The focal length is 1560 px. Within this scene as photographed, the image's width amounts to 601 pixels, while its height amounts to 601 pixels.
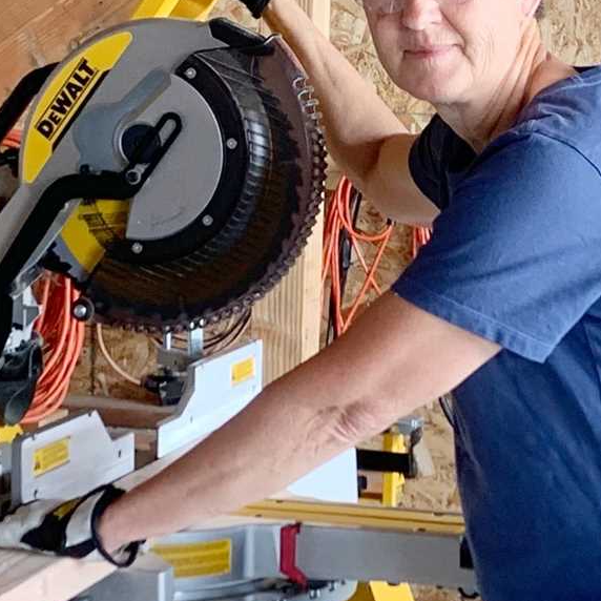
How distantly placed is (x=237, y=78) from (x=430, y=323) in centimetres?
49

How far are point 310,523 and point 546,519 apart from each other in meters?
0.47

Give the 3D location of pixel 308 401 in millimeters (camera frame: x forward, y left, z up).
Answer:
(1556, -8, -101)

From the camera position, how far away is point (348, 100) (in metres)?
2.33

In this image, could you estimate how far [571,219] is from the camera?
58.9 inches

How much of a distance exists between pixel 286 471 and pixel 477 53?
0.50m

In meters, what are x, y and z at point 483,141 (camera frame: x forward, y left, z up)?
(1.82, -0.21, 0.19)

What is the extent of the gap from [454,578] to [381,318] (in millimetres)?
562

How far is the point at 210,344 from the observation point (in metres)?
3.60

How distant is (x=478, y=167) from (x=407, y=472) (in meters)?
1.30

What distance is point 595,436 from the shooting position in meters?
1.60

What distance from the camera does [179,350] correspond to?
2.33m

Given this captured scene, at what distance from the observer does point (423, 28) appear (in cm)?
167

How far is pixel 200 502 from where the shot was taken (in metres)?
1.61

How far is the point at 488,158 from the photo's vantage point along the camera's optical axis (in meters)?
1.55

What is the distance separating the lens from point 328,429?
1570mm

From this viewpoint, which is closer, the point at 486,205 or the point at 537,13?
the point at 486,205

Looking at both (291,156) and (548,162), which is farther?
(291,156)

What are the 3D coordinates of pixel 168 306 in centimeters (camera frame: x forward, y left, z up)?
(193, 16, -1)

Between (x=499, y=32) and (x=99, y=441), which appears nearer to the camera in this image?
(x=499, y=32)

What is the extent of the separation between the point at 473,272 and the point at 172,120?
0.50 meters
